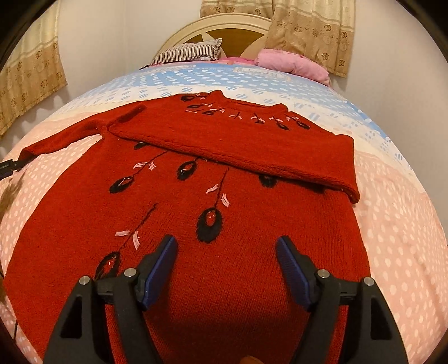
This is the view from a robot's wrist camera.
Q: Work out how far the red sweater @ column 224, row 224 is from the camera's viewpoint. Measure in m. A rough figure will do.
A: About 0.13 m from the camera.
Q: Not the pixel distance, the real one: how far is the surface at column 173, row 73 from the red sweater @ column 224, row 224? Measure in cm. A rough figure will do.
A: The distance is about 84 cm.
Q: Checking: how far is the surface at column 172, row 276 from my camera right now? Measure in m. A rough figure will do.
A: Approximately 0.10 m.
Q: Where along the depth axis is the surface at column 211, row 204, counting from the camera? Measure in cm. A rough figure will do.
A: Roughly 14 cm from the viewpoint.
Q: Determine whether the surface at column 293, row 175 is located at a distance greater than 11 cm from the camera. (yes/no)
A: Yes.
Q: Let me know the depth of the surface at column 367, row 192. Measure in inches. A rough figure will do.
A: About 7 in from the camera.
